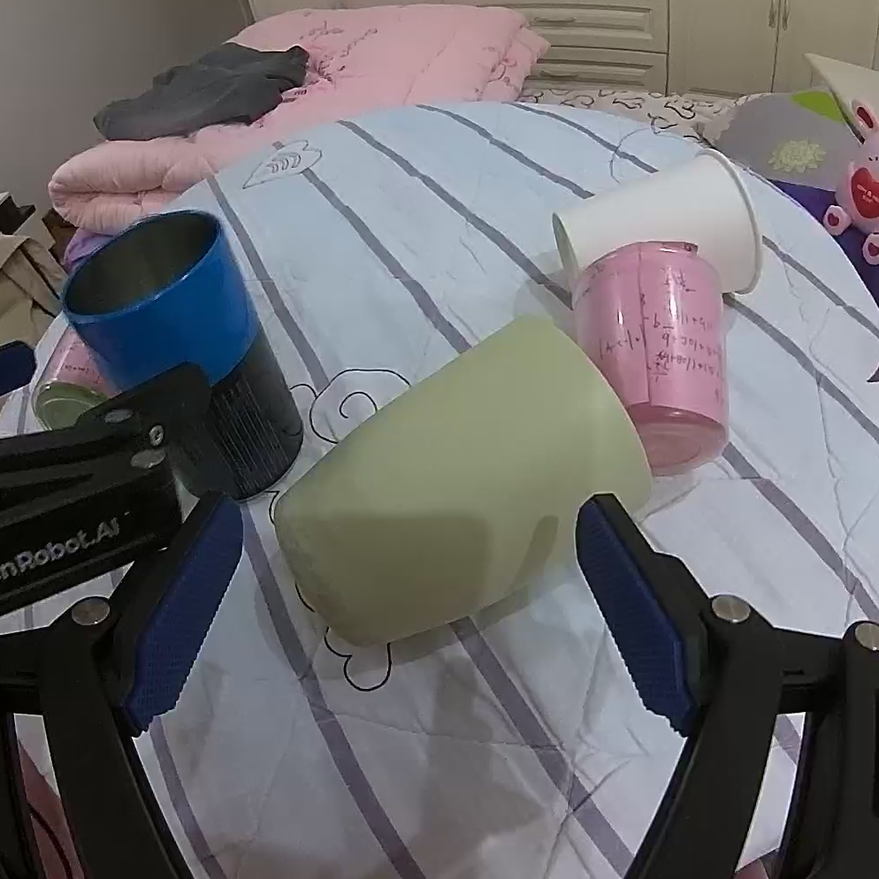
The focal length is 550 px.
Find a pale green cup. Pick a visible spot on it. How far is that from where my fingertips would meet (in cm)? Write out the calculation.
Where the fingertips would meet: pixel (411, 511), depth ≈ 12.9 cm
Pale green cup: pixel (462, 481), depth ≈ 14.5 cm
Ahead = object depth - fingertip depth = 14.5 - 12.9 = 1.6 cm
Right of the fingertips ≈ 1.4 cm
Down from the fingertips ≈ -0.4 cm
Distance = sqrt(ahead^2 + right^2 + down^2) = sqrt(1.6^2 + 1.4^2 + (-0.4)^2) = 2.2 cm
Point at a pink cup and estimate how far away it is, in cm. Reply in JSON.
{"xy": [656, 357], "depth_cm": 17.0}
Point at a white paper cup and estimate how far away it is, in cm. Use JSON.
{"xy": [665, 225], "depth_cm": 21.3}
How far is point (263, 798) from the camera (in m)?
0.14
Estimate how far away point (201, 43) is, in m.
2.89
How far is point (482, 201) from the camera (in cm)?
34.3
